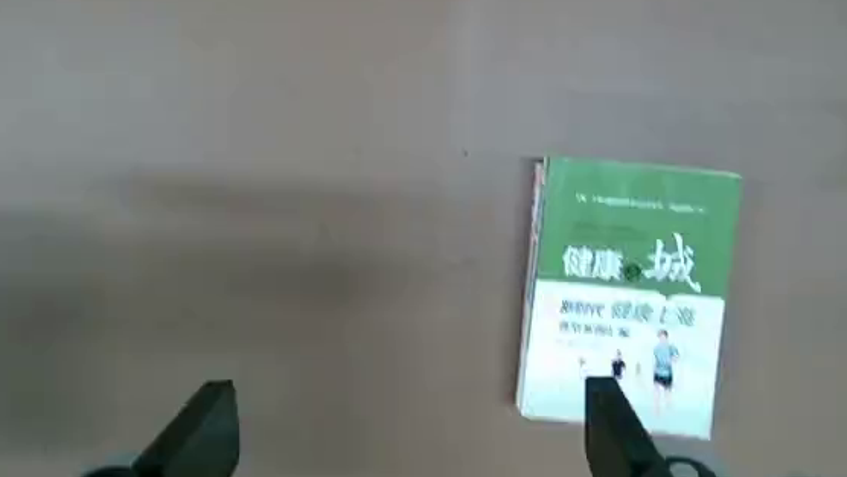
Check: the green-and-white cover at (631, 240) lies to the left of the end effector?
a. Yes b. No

b. No

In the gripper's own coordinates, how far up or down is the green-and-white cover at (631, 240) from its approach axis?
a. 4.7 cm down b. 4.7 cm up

a. 4.7 cm down

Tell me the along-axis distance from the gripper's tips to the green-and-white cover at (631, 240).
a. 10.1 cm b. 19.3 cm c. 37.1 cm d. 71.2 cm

c. 37.1 cm

